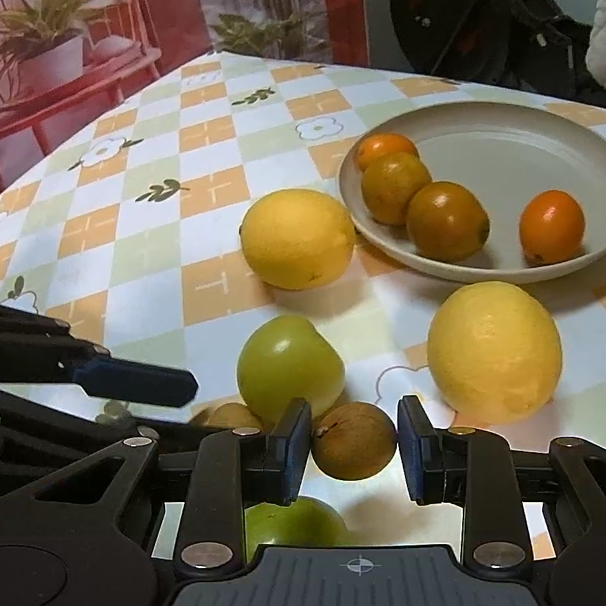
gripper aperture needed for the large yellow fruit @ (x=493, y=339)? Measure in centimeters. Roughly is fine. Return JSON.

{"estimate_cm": 5}

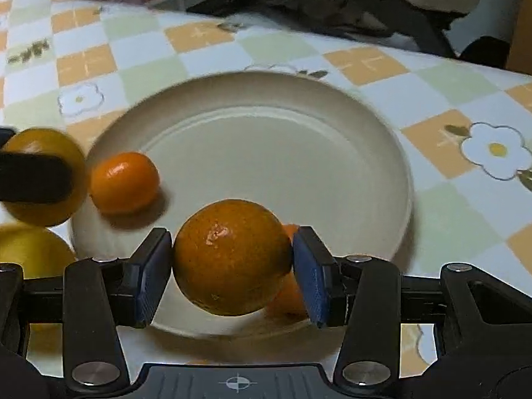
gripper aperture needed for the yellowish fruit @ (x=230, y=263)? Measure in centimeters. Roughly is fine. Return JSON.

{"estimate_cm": 4}

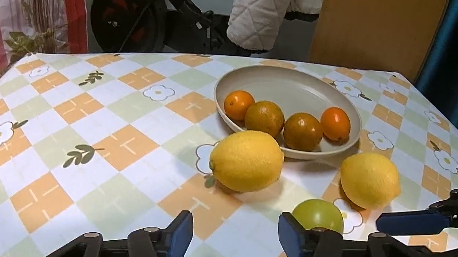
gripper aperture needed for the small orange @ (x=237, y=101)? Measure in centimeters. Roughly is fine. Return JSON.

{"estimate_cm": 3}

